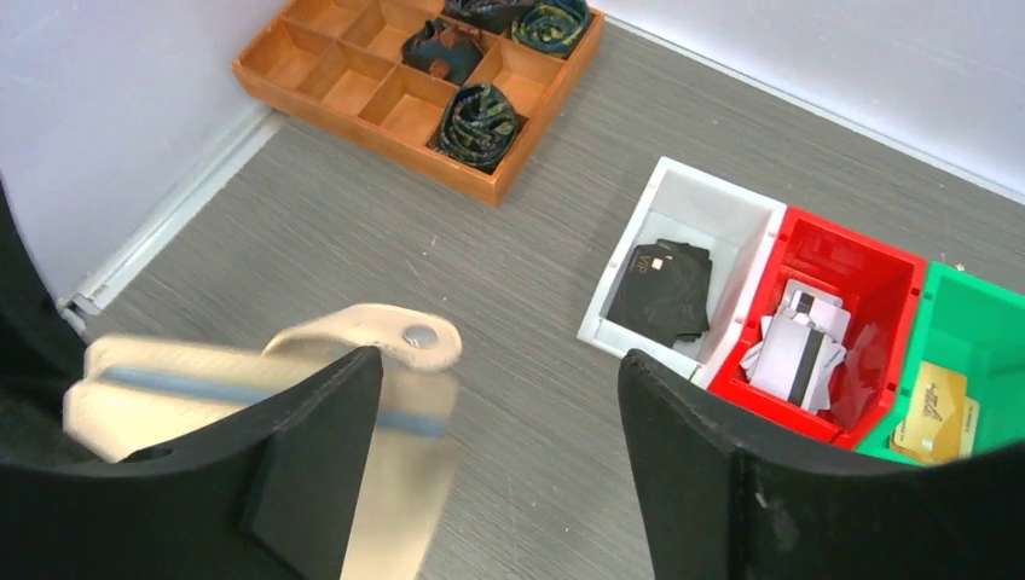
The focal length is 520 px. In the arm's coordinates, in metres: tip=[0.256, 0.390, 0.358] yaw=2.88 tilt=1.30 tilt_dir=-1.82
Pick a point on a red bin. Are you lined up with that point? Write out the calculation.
Red bin: at (834, 259)
Going straight down, the gripper lands at: (516, 475)
Error right in the picture ≈ 0.294 m
Error up in the picture ≈ 0.182 m
Picture right, in the arm's axes = (cos(yaw), sin(yaw)) = (cos(2.88), sin(2.88)) = (-0.966, 0.259)
Picture up, in the arm's axes = (-sin(yaw), cos(yaw)) = (-0.259, -0.966)
Move = error right × picture right + error up × picture up = 0.294 × (-0.966, 0.259) + 0.182 × (-0.259, -0.966) = (-0.331, -0.100) m
New position = tip + move = (0.256, 0.390) + (-0.331, -0.100) = (-0.075, 0.290) m
Distance to move = √((-0.331)² + (-0.100)²) = 0.346 m
Lined up (within 0.02 m)? 0.346 ≥ 0.02, so no
